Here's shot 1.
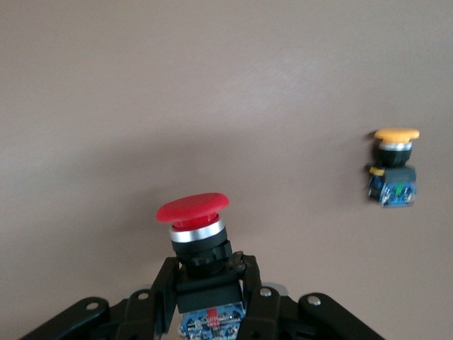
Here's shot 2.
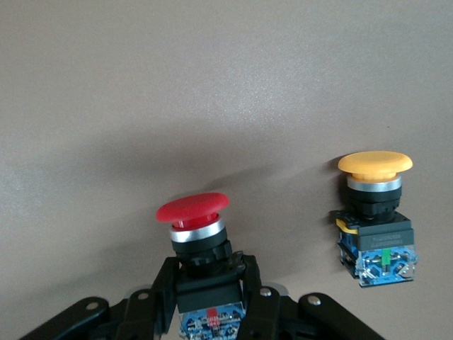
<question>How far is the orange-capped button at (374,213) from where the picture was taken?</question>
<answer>The depth is 15.5 centimetres.</answer>
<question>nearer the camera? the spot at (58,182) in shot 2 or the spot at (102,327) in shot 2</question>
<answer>I'd say the spot at (102,327) in shot 2.</answer>
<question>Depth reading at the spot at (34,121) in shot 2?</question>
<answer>I'd estimate 16.9 centimetres.</answer>
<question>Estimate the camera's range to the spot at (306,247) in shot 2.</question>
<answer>It's roughly 18.8 centimetres from the lens.</answer>
